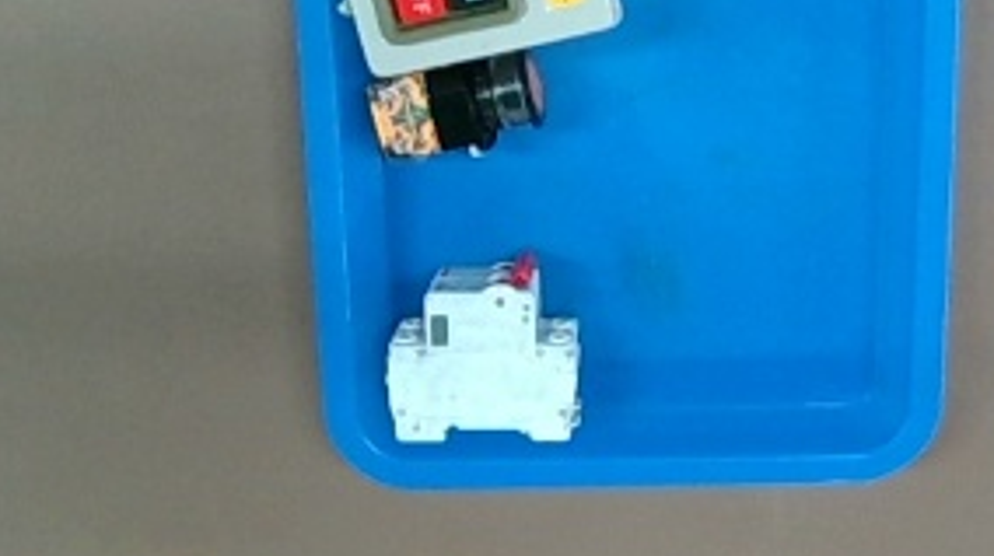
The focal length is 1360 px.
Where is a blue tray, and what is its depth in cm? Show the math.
Position in the image: (729, 194)
Opposite edges: (302, 83), (953, 83)
Size in the image = 953 - 302 = 651 px
Real size ~ 26.2 cm
Depth = focal length * real size / size in the image = 1360 * 26.2 / 651 = 54.7 cm
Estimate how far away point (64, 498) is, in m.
0.613
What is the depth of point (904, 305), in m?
0.577
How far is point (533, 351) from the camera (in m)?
0.566
